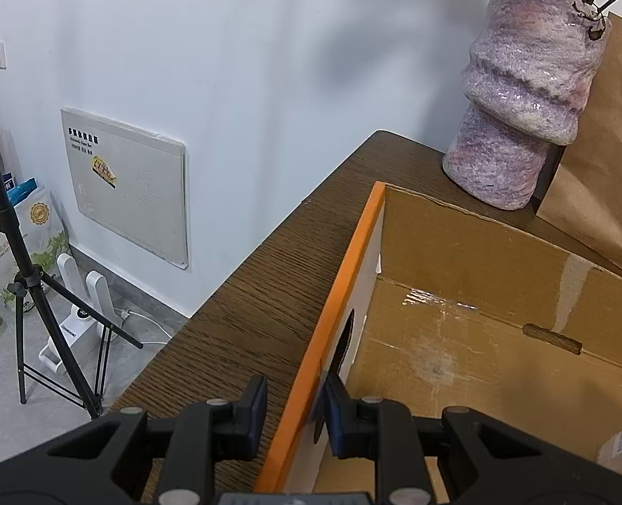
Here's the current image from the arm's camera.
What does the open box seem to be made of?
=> The open box seems to be made of cardboard.
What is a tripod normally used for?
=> Holding equipment steady
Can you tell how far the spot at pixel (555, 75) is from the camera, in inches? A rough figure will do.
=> around 11 inches
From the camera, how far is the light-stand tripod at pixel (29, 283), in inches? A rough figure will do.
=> around 21 inches
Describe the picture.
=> A black gripper grasps the side of an open cardboard box on a dark wood-grain table, with a plastic-wrapped object behind it and a tripod on the floor to the left.
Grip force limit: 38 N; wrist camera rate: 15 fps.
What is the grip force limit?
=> The grip force limit is 38 N.
